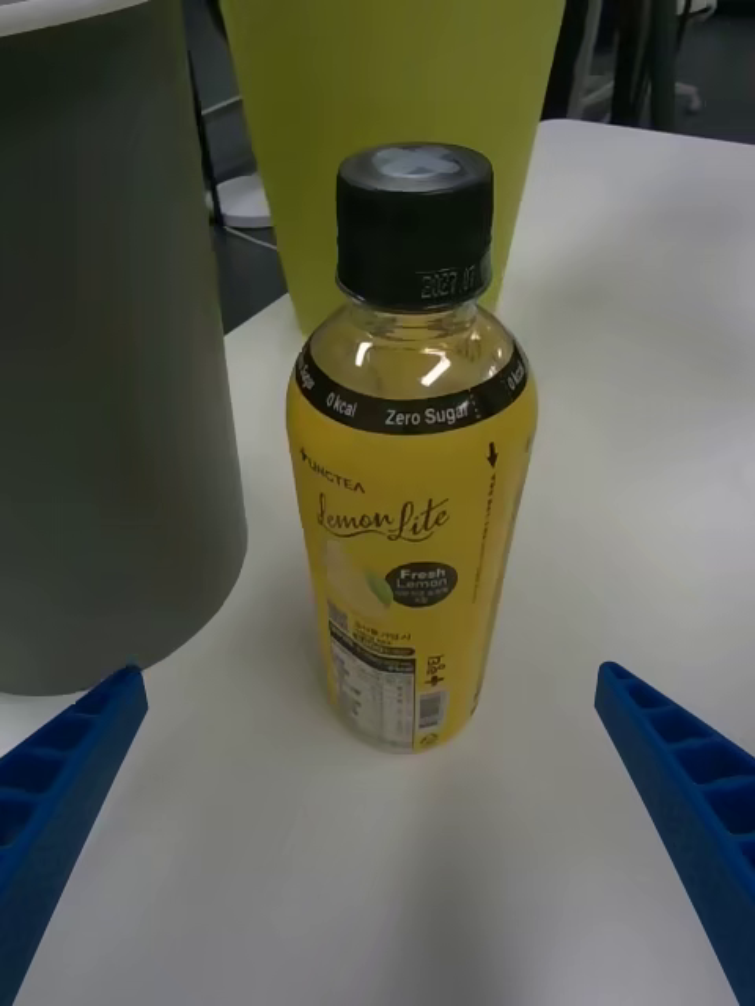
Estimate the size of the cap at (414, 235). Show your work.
Actual span ≈ 3.3 cm
Opposite edges: (414, 143), (414, 310)
Apparent span = 310 - 143 = 167 px
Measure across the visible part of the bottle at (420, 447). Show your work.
Actual span ≈ 5.8 cm
Opposite edges: (288, 422), (526, 467)
Apparent span = √((526 - 288)² + (467 - 422)²) = 242 px
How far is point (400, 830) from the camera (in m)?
0.227
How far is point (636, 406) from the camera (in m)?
0.393
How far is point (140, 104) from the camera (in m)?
0.151
